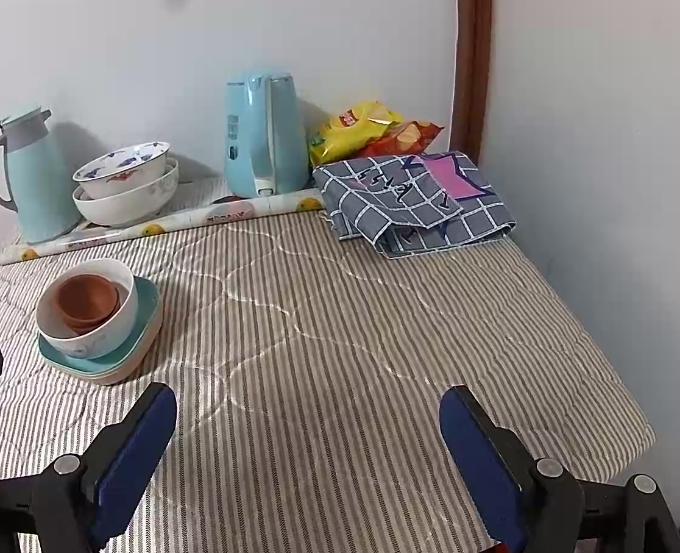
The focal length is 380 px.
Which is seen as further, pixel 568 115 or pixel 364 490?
pixel 568 115

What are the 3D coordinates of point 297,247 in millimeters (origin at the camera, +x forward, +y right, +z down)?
(511, -58, -39)

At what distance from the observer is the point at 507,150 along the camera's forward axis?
26.24 inches

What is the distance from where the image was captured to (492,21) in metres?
0.578

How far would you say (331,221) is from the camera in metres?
0.552

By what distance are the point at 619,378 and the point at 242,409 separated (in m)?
0.421

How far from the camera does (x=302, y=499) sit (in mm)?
256

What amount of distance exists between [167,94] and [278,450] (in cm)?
62.4

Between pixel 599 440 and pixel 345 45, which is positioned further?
pixel 345 45

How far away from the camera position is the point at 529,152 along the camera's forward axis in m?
0.606

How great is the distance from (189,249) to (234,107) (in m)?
0.233

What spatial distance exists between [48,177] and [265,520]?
0.623 metres

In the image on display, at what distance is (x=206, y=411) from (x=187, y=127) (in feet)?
1.779

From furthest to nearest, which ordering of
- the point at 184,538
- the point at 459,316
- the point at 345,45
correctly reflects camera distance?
the point at 345,45, the point at 459,316, the point at 184,538

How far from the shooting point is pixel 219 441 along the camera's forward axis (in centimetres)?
29.1

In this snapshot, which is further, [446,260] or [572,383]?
[446,260]

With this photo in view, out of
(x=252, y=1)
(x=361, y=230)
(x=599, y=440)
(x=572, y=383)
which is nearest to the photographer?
(x=599, y=440)

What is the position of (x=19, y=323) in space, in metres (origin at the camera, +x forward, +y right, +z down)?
(0.381, -0.446, 0.063)

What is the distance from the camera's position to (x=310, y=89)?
655mm

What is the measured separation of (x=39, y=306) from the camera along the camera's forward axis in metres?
0.307

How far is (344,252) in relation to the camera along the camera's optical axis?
505 millimetres

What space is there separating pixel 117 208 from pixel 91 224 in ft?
0.466

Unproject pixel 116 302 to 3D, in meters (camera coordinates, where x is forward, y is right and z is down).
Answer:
(0.346, -0.235, 0.026)
